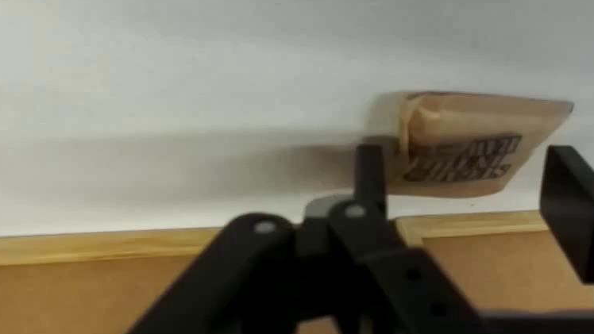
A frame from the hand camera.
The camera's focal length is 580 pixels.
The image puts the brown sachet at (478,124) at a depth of 0.16 metres.
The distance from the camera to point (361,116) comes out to 0.16 metres.
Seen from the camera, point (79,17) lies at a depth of 0.12 metres.
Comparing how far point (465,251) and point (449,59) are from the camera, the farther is point (465,251).
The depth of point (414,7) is 0.13 metres.
